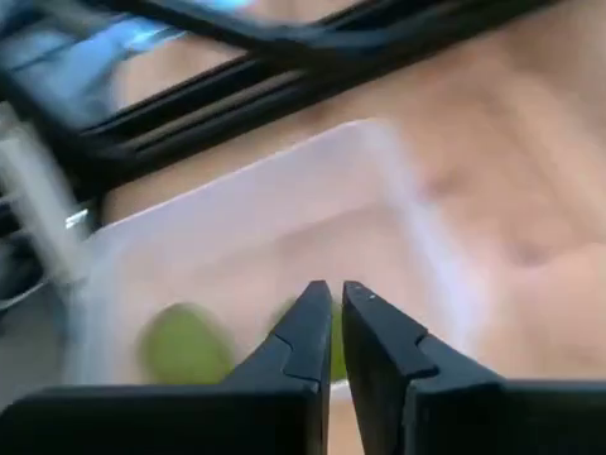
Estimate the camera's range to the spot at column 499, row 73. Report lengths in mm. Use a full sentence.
The spot at column 499, row 73 sits 281 mm from the camera.
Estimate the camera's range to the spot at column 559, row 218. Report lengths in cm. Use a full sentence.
Along the camera's viewing axis, the spot at column 559, row 218 is 22.1 cm out.
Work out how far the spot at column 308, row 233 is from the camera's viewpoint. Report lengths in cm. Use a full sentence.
Measured from the camera, the spot at column 308, row 233 is 26.7 cm away.
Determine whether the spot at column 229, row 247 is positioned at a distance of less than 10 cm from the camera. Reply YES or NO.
NO.
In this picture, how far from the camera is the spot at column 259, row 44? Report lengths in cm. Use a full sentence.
The spot at column 259, row 44 appears at a camera distance of 27.5 cm.
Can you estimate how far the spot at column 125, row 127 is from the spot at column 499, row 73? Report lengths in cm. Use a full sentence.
The 3D distance between the spot at column 499, row 73 and the spot at column 125, row 127 comes to 30.0 cm.
